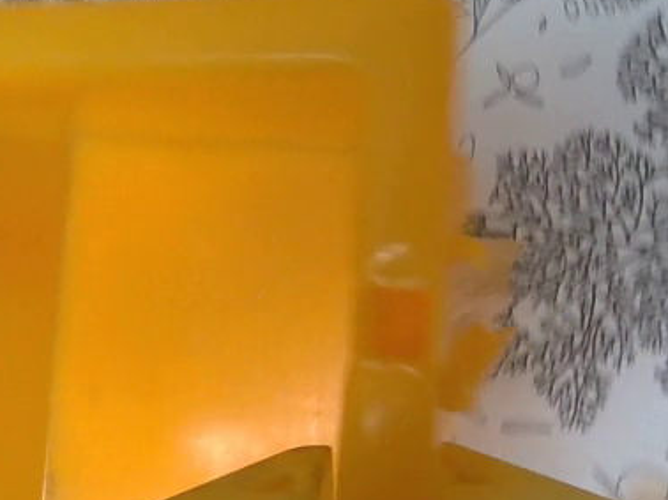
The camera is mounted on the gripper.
measured depth of point (170, 62): 94 mm
point (532, 30) depth: 147 mm
point (83, 29) distance from lens: 96 mm
more distant: point (52, 303) or point (481, 119): point (52, 303)
point (660, 410) depth value: 136 mm
true distance point (83, 29) to point (52, 303): 99 mm
point (227, 412) depth estimate: 167 mm
